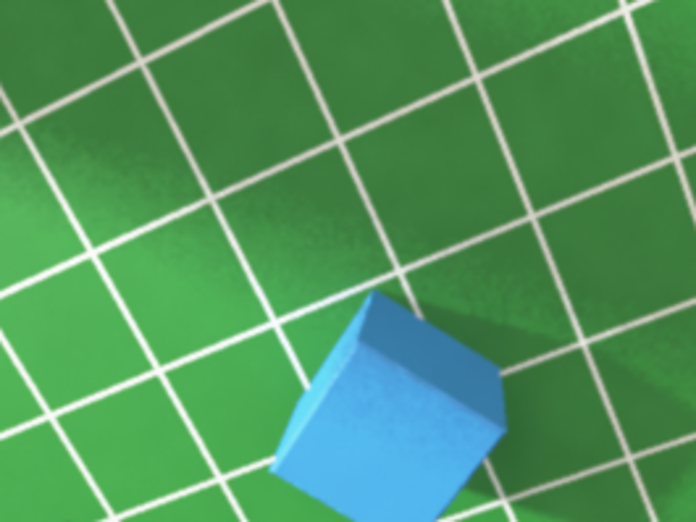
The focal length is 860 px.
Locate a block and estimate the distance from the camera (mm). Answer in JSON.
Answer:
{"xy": [392, 423], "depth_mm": 154}

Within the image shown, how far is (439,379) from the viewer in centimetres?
15.7

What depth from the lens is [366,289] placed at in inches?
7.17

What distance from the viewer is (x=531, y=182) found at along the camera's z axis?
172 mm

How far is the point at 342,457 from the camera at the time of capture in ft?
0.516

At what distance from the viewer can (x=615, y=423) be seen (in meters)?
0.183
